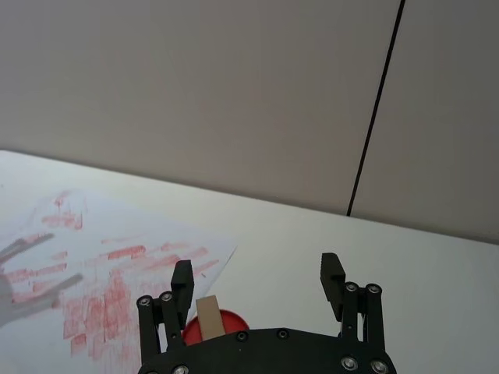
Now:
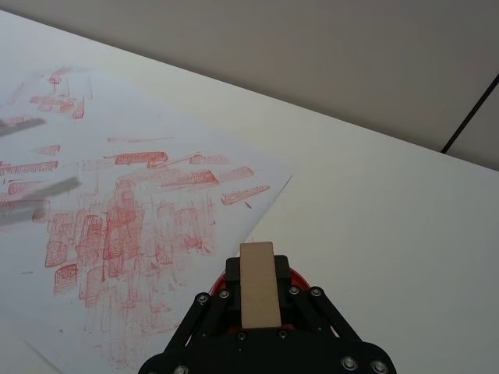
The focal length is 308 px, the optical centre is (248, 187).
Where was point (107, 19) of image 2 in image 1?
[95, 151]
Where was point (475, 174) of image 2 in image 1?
[368, 228]
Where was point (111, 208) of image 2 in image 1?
[107, 291]
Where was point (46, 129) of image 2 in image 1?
[56, 241]
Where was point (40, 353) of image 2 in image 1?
out of view
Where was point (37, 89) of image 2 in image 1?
[47, 211]
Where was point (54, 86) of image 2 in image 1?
[59, 207]
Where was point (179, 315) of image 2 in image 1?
hidden
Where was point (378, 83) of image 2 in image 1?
[289, 175]
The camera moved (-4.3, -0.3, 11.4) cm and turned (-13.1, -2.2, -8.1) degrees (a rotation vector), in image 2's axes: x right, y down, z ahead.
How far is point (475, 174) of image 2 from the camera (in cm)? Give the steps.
Match in image 1: (368, 228)
Lens distortion: small
Corrected for the turn = (368, 228) rotated by (13.1, 2.2, 8.1) degrees = (378, 175)
Parallax in x = 378 - 475 = -97 px
Pixels from centre = 378 - 248 = 130 px
Depth = (focal length · move right - pixels from centre · move ahead) / parallax = (308 · (-4.3) - 130 · 11.4) / (-97) = (-1324.4 - 1482) / (-97) = -2806.4 / (-97) = 28.9 cm
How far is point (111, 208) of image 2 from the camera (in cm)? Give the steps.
Match in image 1: (107, 291)
Lens distortion: small
Corrected for the turn = (107, 291) rotated by (13.1, 2.2, 8.1) degrees = (119, 198)
Parallax in y = 198 - 208 = -10 px
Pixels from centre = 198 - 187 = 11 px
Depth = (focal length · move down - pixels from centre · move ahead) / parallax = (308 · (-0.3) - 11 · 11.4) / (-10) = (-92.4 - 125.4) / (-10) = -217.8 / (-10) = 21.8 cm
